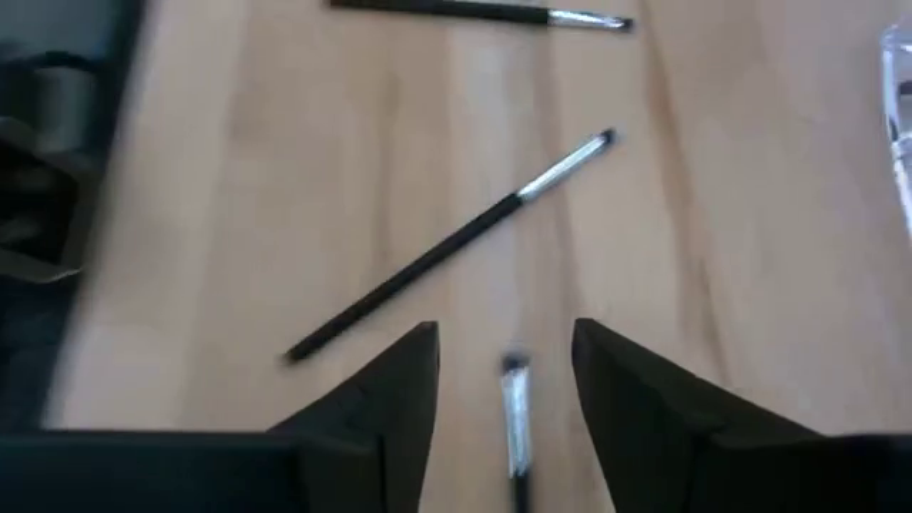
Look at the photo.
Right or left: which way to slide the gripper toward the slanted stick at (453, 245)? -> Left.
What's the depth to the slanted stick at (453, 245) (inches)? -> 7 in.
